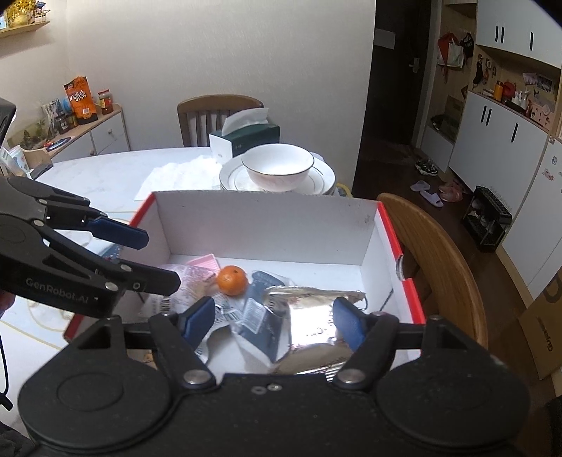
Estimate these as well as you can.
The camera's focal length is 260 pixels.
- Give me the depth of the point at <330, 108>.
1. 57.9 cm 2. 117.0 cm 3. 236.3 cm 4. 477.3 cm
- 2
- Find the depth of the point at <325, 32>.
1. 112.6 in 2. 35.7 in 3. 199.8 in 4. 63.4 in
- 2
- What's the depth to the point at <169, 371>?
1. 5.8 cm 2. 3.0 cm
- 1
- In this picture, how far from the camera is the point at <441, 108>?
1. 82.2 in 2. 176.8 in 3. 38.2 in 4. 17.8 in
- 1
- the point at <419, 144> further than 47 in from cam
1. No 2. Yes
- 2
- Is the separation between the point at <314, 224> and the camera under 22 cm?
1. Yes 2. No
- 2
